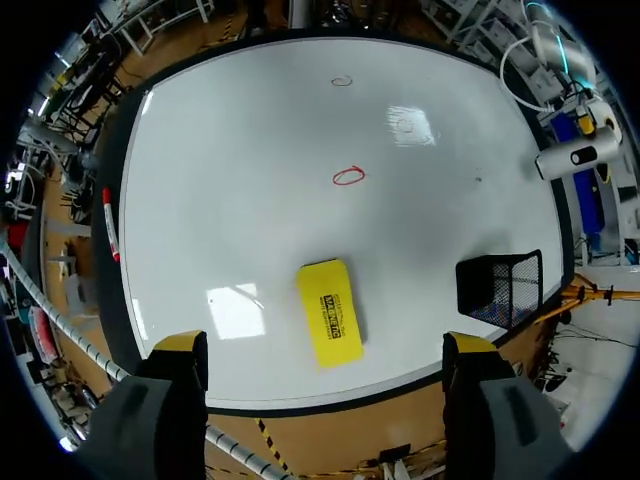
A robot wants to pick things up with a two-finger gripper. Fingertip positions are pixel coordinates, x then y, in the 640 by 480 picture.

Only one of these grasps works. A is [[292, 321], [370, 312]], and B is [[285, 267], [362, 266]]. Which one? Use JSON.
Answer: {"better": "A", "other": "off_balance"}

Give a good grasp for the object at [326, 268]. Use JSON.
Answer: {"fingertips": [[297, 319], [361, 304]]}

